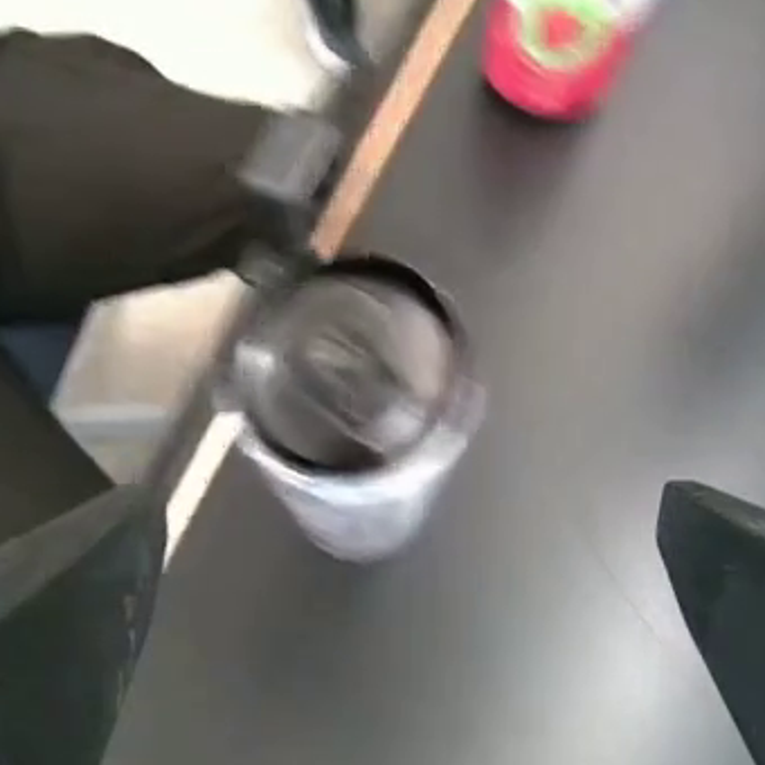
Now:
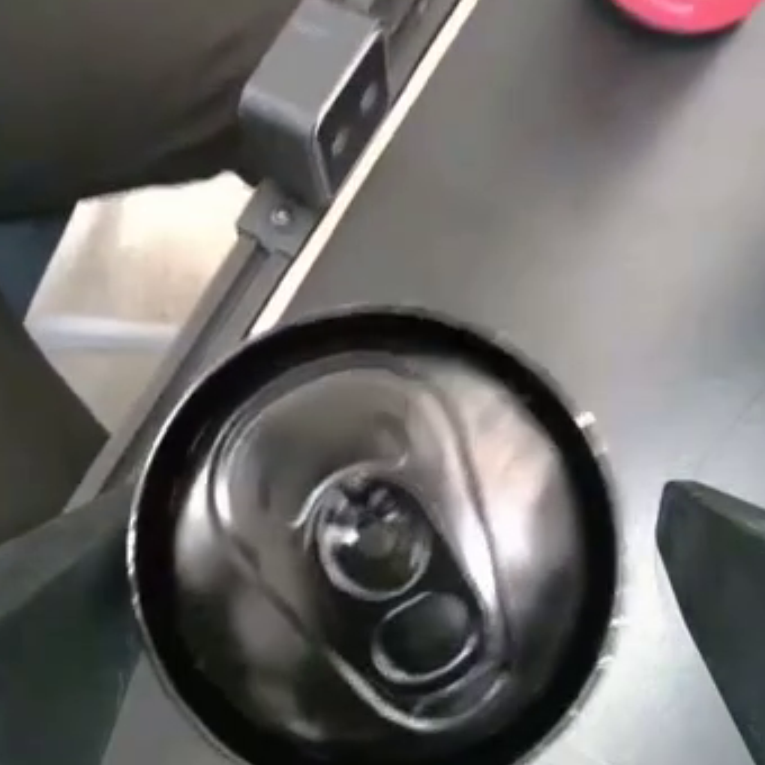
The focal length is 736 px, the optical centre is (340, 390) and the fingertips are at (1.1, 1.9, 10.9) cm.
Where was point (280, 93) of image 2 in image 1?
[268, 177]
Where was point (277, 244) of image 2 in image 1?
[271, 287]
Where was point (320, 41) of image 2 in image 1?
[292, 141]
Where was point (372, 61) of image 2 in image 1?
[336, 159]
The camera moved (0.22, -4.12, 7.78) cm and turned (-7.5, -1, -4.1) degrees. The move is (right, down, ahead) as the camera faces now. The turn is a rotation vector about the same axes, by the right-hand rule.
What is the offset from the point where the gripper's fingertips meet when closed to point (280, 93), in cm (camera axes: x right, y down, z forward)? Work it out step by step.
Same point in image 1: (268, 177)
Lens distortion: small, but the parallax is too slight for a reliable depth
Depth: about 21.1 cm
Right of the camera = (x - centre x) * depth / focal length = (280 - 340) * 21.1 / 736 = -1.7 cm
Down from the camera = (y - centre y) * depth / focal length = (93 - 390) * 21.1 / 736 = -8.5 cm
Offset = (right, down, depth) - fingertips = (-1.7, -8.5, 21.1) - (1.1, 1.9, 10.9) = (-2.8, -10.4, 10.2) cm
Would the fingertips close on that exact spot? no
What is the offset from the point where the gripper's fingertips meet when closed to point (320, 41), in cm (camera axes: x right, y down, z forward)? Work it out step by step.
Same point in image 1: (292, 141)
Lens distortion: small, but the parallax is too slight for a reliable depth
Depth: about 21.3 cm
Right of the camera = (x - centre x) * depth / focal length = (320 - 340) * 21.3 / 736 = -0.6 cm
Down from the camera = (y - centre y) * depth / focal length = (41 - 390) * 21.3 / 736 = -10.1 cm
Offset = (right, down, depth) - fingertips = (-0.6, -10.1, 21.3) - (1.1, 1.9, 10.9) = (-1.7, -12.0, 10.4) cm
Would the fingertips close on that exact spot? no
